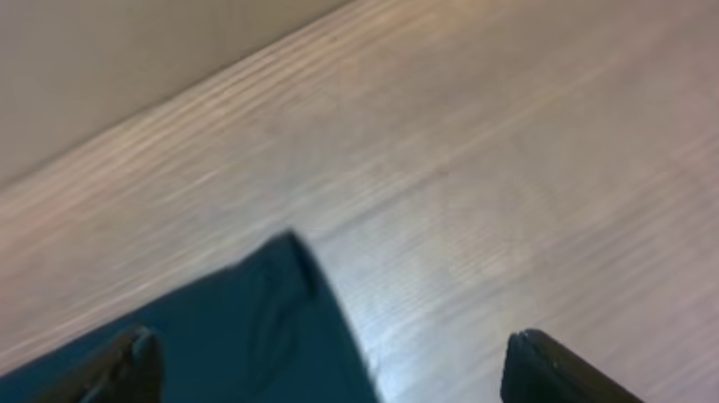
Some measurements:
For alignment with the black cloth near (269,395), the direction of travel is left.
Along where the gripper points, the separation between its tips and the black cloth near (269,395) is 0.190 metres.
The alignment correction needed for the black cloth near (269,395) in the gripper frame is 0.041 metres to the left and 0.221 metres down.
